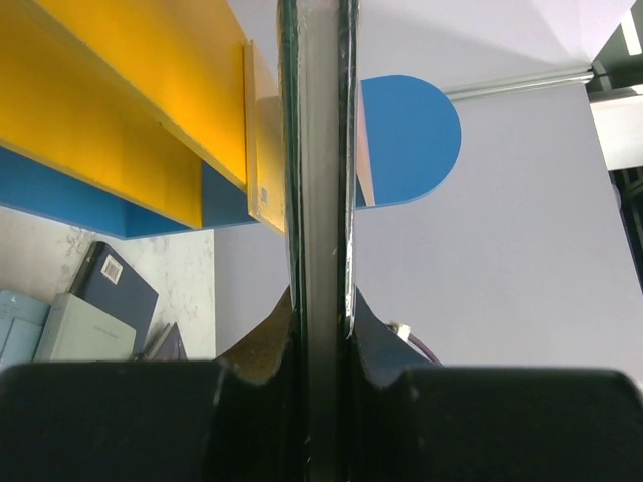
From the look of it, point (x=48, y=260) is 48.8 cm from the camera.
The camera depth at point (x=49, y=296) is 48.3 cm.
The distance from the camera to point (x=295, y=275) is 8.9 cm.
In this image, the depth of point (x=98, y=466) is roughly 3.0 cm.
Point (x=253, y=233) lies at a distance from point (x=295, y=275) of about 90.8 cm.
A string stretched from point (x=110, y=229) to point (x=49, y=296) would measure 13.7 cm.
The camera's distance to point (x=110, y=229) comes out to 58.8 cm.
